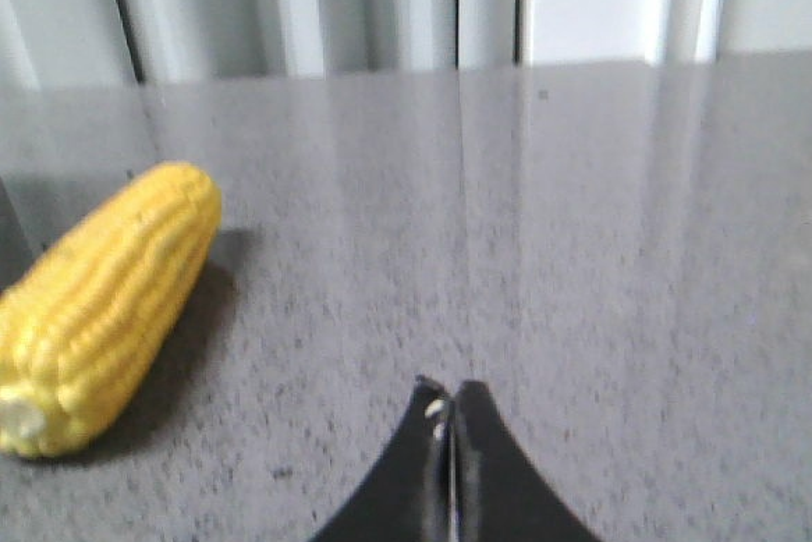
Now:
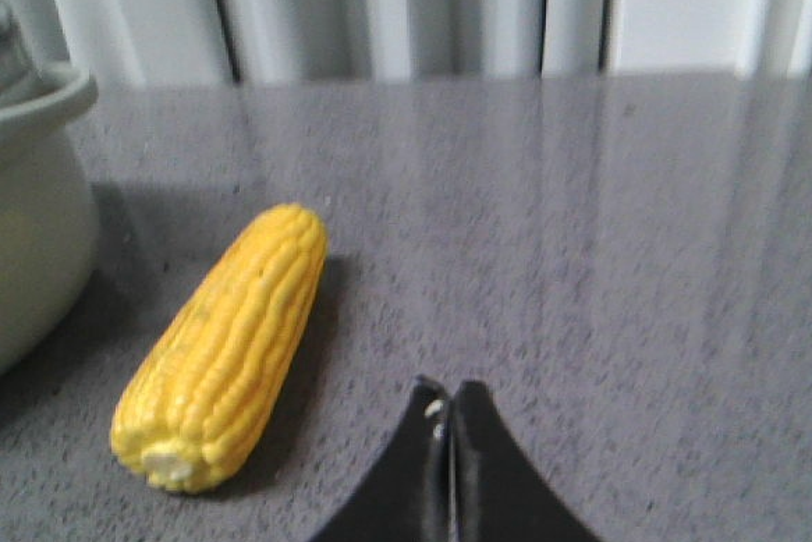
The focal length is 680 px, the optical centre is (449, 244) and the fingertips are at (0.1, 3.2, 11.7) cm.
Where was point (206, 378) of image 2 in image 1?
[64, 312]
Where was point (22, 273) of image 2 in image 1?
out of view
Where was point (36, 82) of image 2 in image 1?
out of view
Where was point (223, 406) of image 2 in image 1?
[84, 344]
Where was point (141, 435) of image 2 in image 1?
out of view
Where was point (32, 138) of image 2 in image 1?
out of view
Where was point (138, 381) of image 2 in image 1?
out of view
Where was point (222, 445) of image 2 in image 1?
[81, 388]
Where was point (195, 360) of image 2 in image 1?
[53, 295]
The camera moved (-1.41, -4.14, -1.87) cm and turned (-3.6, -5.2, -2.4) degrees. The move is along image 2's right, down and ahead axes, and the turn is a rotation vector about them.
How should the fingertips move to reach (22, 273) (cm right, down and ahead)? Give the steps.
Same point in image 1: out of view, so can't triangulate
Estimated depth ≈ 28.0 cm
Right of the camera ≈ -17.4 cm
Down from the camera ≈ 1.2 cm
Offset = (right, down, depth) - fingertips = (-17.4, 1.2, 28.0) - (0.1, 3.2, 11.7) = (-17.5, -2.0, 16.3) cm
If I closed now, would that point be between the fingertips? no
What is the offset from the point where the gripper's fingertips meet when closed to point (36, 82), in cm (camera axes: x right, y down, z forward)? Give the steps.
Same point in image 1: out of view, so can't triangulate
Estimated depth ≈ 28.6 cm
Right of the camera ≈ -17.2 cm
Down from the camera ≈ -6.7 cm
Offset = (right, down, depth) - fingertips = (-17.2, -6.7, 28.6) - (0.1, 3.2, 11.7) = (-17.3, -9.9, 16.9) cm
If I closed now, would that point be between the fingertips? no
